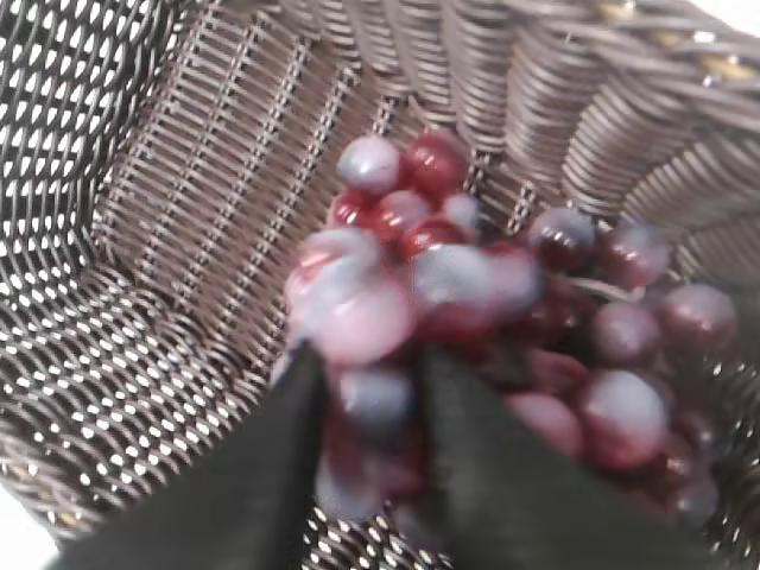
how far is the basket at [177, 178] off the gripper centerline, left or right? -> Just about 3.6in to the left.
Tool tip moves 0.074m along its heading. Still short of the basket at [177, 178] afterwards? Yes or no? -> yes
